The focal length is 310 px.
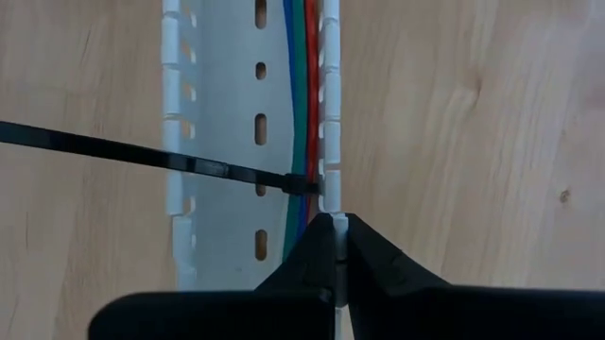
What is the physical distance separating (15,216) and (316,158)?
14.3 centimetres

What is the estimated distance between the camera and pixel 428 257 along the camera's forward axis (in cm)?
15.2

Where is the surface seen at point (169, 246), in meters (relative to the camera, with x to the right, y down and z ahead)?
(-0.063, 0.036, 0.145)

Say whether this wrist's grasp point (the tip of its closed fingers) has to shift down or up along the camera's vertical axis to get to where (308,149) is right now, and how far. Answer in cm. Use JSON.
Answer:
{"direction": "up", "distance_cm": 2.8}

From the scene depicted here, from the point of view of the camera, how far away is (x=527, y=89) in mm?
156

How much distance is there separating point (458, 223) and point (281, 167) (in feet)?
0.305

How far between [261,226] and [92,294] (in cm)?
8.7

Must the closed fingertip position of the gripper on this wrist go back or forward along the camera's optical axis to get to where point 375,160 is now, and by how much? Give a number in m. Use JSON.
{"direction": "forward", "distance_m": 0.041}

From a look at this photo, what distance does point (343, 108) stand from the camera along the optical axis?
150 millimetres

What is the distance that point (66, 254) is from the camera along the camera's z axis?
143 millimetres

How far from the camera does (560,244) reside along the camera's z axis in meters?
0.156

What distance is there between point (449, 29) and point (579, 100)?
0.253 feet

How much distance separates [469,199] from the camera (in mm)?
153

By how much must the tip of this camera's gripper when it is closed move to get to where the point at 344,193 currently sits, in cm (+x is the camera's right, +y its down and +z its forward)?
(1.0, -0.8, 4.1)

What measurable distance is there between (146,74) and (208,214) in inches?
2.89

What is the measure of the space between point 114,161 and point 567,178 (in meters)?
0.226

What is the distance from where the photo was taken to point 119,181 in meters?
0.145

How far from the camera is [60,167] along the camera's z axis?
0.471 feet

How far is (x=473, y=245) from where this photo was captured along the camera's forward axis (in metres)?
0.153

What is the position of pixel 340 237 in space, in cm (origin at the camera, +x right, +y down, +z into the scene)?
(1.0, 1.8, 8.3)

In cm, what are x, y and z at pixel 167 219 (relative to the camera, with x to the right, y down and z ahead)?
(-6.4, 2.3, 14.5)

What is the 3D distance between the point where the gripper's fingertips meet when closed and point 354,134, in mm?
57
